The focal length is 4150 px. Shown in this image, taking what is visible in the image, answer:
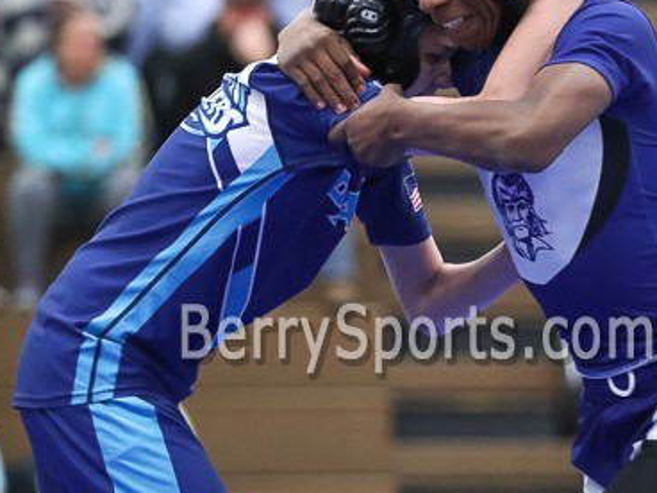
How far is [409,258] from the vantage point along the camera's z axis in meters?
8.91

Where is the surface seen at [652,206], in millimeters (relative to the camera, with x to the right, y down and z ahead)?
(622, -77, 7958)

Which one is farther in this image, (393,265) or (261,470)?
(261,470)

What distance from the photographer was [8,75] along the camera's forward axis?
56.9 ft

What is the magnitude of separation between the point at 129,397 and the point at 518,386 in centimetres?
821

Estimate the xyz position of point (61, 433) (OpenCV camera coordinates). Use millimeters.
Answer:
(-506, 354, 7900)

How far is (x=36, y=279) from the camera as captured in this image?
1603 cm

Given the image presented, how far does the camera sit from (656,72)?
797 cm

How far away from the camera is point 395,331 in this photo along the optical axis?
15737 mm

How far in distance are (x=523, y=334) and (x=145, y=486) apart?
28.9 feet

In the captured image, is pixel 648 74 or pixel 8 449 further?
pixel 8 449

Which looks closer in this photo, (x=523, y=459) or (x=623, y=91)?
(x=623, y=91)

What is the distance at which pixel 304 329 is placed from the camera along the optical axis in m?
15.6

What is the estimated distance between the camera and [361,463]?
50.3ft

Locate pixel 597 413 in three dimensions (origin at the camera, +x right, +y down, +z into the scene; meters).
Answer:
(0.53, 0.33, 8.23)

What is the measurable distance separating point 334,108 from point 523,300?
28.5ft

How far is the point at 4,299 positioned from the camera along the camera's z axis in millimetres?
16405

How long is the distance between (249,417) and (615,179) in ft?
24.6

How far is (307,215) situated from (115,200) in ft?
27.3

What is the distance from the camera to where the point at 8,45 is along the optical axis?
17256mm

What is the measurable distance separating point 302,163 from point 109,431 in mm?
631
